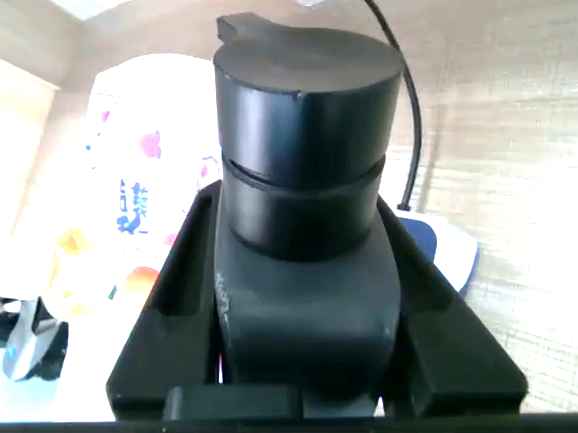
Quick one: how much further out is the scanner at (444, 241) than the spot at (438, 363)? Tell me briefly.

15.6cm farther.

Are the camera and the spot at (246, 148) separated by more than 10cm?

no

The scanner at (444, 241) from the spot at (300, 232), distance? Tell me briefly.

That's roughly 17.5cm.

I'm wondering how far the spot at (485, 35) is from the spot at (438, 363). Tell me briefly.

Roughly 31.1cm in a straight line.

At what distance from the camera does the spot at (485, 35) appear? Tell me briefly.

Roughly 31.0cm from the viewpoint.

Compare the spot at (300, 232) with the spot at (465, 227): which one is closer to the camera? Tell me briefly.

That would be the spot at (300, 232).

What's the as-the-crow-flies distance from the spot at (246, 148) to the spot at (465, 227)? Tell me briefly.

Estimated: 25.3cm.

